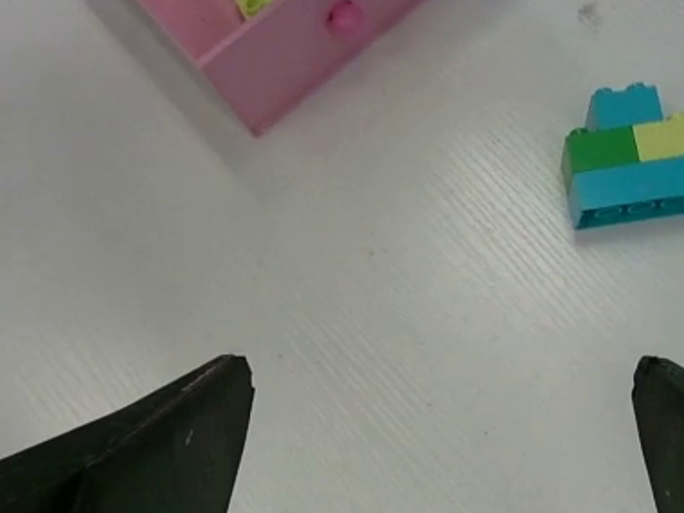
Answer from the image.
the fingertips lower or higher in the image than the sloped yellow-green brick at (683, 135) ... Lower
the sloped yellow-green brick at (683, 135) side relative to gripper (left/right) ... Right
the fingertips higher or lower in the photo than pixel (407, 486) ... Higher
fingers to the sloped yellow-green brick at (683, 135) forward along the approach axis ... 184 millimeters
